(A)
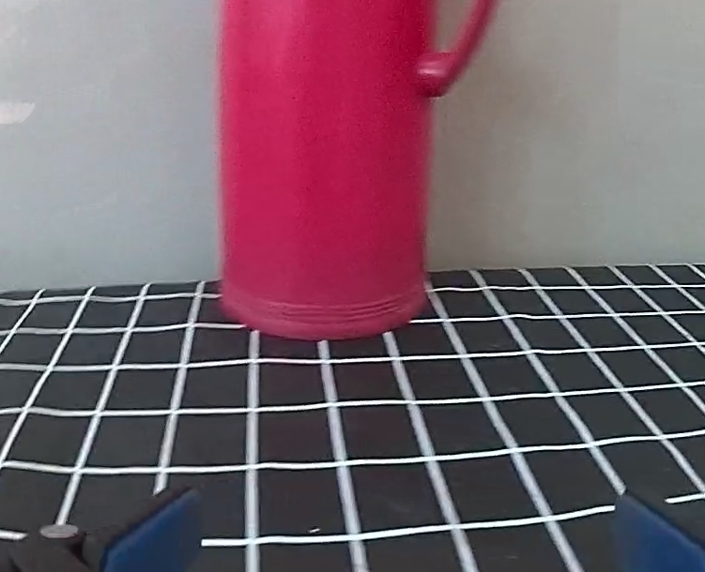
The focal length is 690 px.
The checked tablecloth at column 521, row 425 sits 323 millimeters from the camera.
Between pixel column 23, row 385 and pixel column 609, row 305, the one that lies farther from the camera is pixel column 609, row 305.
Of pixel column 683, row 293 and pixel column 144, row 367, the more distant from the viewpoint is pixel column 683, row 293.
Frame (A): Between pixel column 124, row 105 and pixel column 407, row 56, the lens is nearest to pixel column 407, row 56.
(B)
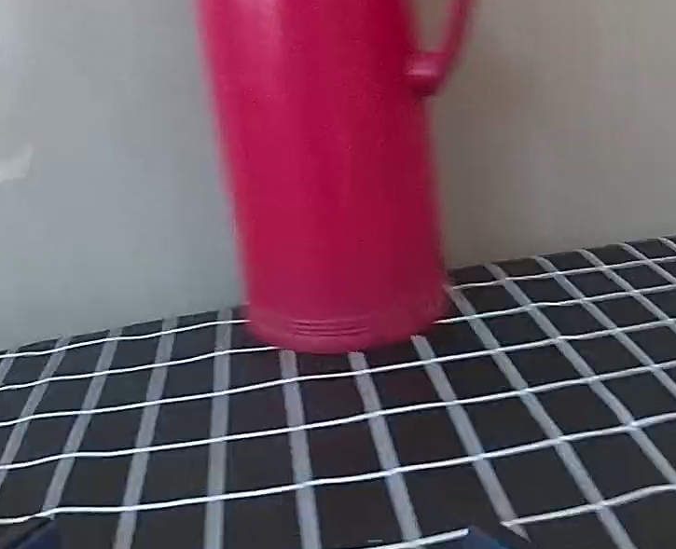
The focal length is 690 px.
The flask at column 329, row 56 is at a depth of 359 millimeters.
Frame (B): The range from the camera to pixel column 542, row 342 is 387 millimeters.
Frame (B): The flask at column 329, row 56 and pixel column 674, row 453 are 259 millimeters apart.
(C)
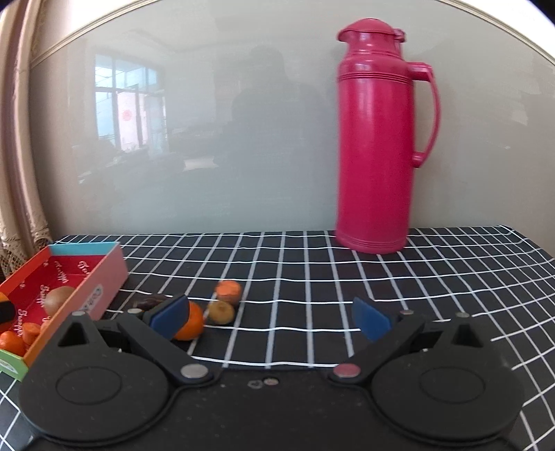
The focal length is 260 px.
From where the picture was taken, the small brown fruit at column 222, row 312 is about 257 millimeters away.
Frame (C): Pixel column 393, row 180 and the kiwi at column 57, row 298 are 484 millimeters apart.
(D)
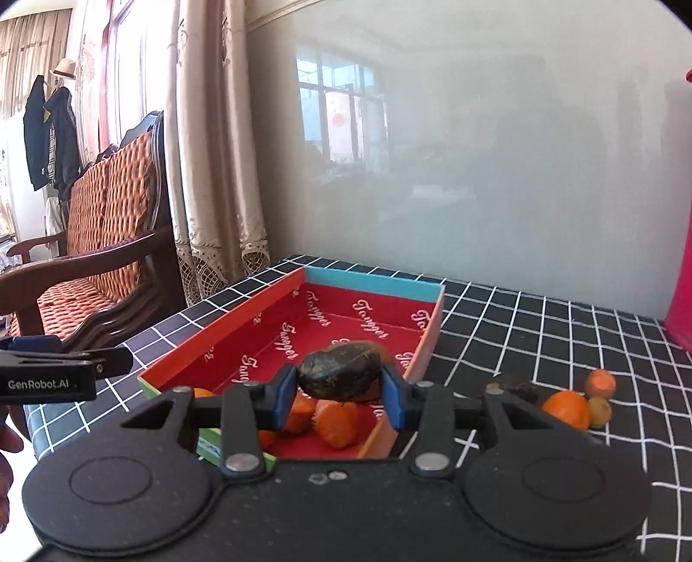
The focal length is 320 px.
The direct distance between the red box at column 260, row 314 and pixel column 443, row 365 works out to 188 millimeters.
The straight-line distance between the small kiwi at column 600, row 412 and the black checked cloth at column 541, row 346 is 127 millimeters.
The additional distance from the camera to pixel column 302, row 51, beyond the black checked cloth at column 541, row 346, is 203 millimeters.
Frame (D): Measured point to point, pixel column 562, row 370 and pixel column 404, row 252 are 342 millimeters apart.
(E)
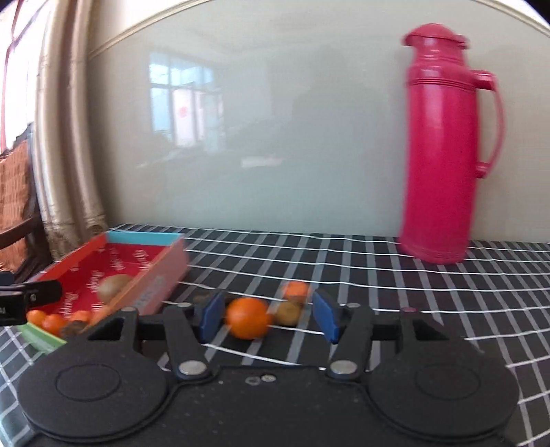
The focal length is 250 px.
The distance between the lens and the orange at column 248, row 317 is 233 millimeters.
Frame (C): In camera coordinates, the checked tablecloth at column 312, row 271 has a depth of 359 millimeters.
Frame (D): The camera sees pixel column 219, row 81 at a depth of 526 millimeters.
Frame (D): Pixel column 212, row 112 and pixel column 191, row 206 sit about 202 millimeters from each other.
